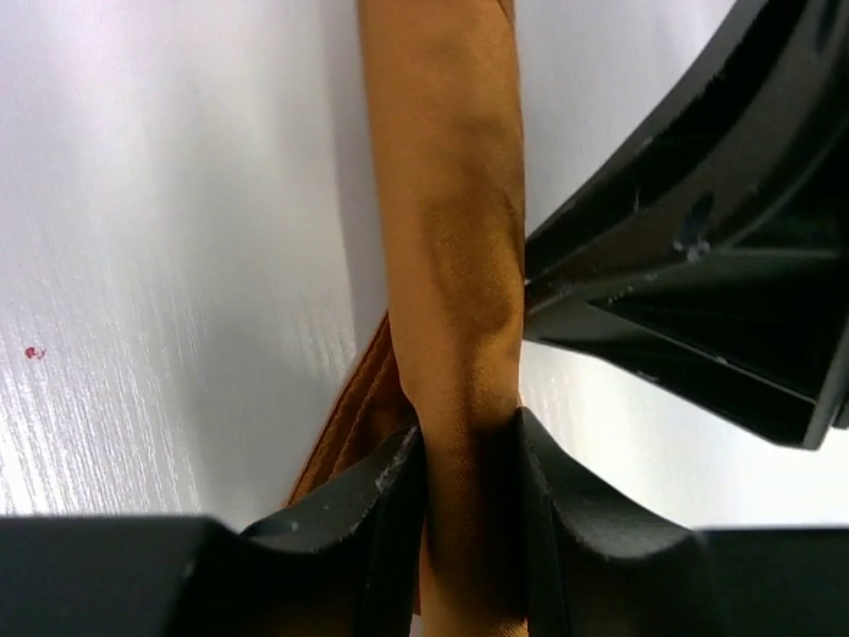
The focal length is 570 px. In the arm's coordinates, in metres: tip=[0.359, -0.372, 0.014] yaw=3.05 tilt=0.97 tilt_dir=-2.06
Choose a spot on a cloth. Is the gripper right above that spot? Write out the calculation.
Cloth: pixel (440, 58)
Where the gripper would land: (462, 418)
Error right in the image ≈ -0.015 m
Error up in the image ≈ 0.084 m
Image right, in the arm's axes = (cos(yaw), sin(yaw)) = (cos(3.05), sin(3.05)) = (-0.996, 0.091)
Image up, in the arm's axes = (-sin(yaw), cos(yaw)) = (-0.091, -0.996)
Move = error right * image right + error up * image up = -0.015 * (-0.996, 0.091) + 0.084 * (-0.091, -0.996) = (0.007, -0.085) m
Goal = tip + move = (0.359, -0.372) + (0.007, -0.085) = (0.366, -0.457) m
Distance to move = sqrt(0.007^2 + (-0.085)^2) = 0.085 m
Lined up (within 0.02 m)? 0.085 >= 0.02, so no
